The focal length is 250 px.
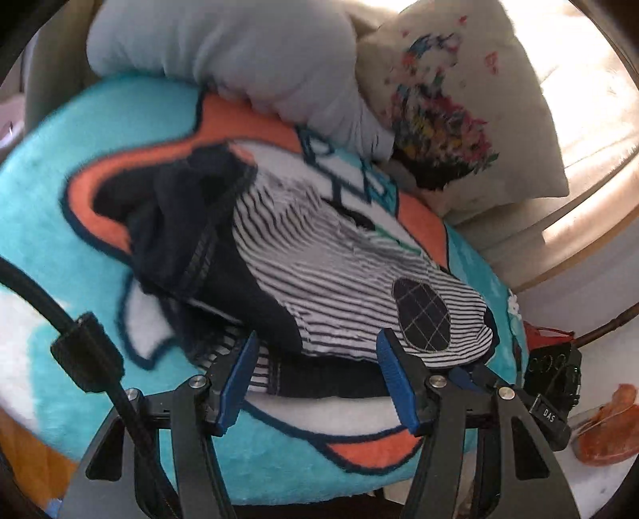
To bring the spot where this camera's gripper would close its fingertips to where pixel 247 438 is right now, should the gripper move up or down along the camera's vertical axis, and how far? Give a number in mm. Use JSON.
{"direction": "down", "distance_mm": 36}

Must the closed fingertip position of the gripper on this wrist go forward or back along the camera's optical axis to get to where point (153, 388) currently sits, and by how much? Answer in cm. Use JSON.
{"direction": "back", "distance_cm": 5.9}

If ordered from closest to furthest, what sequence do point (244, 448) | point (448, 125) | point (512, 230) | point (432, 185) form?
point (244, 448) < point (448, 125) < point (432, 185) < point (512, 230)

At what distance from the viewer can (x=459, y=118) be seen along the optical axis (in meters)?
0.221

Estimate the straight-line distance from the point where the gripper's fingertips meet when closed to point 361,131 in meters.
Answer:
0.263

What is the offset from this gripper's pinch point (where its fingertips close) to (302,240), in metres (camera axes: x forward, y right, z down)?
(0.023, -0.010, -0.053)

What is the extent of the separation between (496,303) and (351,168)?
1.198 feet

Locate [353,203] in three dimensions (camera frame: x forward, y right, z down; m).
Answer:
(0.218, 0.033, -0.060)

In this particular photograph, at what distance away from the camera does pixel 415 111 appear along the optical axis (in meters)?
0.244

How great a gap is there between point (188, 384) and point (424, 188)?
384mm

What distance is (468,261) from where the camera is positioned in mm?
347

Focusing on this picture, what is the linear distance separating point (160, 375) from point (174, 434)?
3.9 centimetres

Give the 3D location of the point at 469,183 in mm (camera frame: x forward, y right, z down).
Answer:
(302, 228, -128)

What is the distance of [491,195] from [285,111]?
33.7cm

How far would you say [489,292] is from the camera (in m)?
0.362

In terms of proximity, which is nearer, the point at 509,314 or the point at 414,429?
the point at 414,429

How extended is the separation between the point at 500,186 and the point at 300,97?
31.6 centimetres

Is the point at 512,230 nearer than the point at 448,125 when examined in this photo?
No

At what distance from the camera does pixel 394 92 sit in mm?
236

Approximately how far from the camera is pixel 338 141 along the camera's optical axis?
0.887 ft

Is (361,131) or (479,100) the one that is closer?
(479,100)

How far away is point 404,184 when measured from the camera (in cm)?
34.8

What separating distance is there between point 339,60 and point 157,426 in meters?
0.301

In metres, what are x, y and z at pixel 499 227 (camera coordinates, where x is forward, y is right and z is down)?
(0.427, 0.401, -0.091)

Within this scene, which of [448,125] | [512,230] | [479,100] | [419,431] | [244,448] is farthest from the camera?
[512,230]

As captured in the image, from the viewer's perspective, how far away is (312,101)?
9.16 inches

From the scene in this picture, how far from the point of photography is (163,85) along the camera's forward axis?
14.0 centimetres
